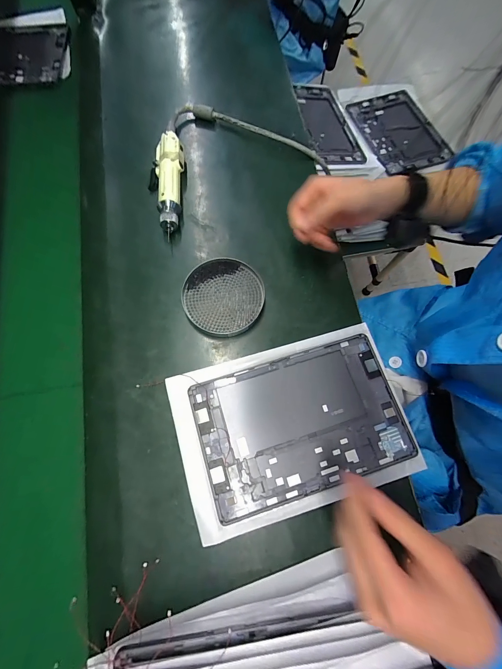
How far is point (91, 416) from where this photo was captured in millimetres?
364

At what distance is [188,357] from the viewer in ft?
1.276

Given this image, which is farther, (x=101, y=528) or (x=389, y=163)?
(x=389, y=163)

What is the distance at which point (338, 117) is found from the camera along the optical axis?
685mm

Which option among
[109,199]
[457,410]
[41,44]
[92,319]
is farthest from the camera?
[41,44]

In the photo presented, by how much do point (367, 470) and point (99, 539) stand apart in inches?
12.68

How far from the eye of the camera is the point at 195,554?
0.323 m

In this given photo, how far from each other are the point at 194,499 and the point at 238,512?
0.055 metres

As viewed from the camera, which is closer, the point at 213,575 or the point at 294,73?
the point at 213,575

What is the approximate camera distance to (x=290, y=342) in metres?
0.399

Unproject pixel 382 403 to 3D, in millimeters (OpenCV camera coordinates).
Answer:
(173, 91, 375)

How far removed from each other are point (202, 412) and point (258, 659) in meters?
0.229

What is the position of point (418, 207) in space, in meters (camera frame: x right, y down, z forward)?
(0.230, -0.173, 0.389)

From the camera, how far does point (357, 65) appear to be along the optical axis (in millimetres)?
1592

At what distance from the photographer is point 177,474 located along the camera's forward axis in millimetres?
347

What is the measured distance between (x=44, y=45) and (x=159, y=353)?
666 mm

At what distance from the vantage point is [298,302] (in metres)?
0.416

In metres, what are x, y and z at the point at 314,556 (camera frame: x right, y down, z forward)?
(0.072, 0.254, 0.324)

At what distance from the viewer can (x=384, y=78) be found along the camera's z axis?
6.006 ft

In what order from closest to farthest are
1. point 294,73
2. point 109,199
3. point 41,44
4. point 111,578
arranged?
point 111,578, point 109,199, point 41,44, point 294,73

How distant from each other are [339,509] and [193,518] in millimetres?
175

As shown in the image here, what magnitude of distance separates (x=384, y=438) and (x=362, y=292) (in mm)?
937

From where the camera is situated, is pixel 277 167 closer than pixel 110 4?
Yes
